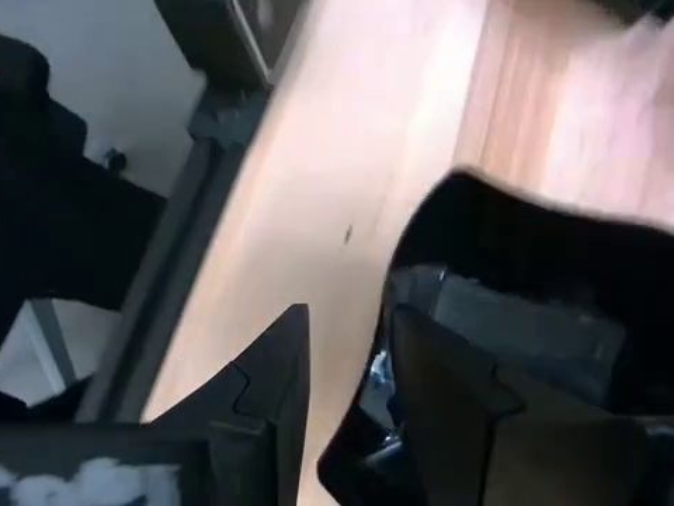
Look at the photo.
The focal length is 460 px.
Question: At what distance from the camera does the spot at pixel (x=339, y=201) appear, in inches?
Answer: 6.0 in

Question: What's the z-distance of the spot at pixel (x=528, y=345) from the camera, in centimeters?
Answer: 13.7 cm

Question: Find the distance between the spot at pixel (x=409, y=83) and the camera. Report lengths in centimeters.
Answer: 16.2 cm

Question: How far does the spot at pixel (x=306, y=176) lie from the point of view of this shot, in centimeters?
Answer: 15.5 cm

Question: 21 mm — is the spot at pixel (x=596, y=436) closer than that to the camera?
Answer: no

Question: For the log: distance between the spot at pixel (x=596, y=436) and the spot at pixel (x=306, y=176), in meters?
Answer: 0.125 m

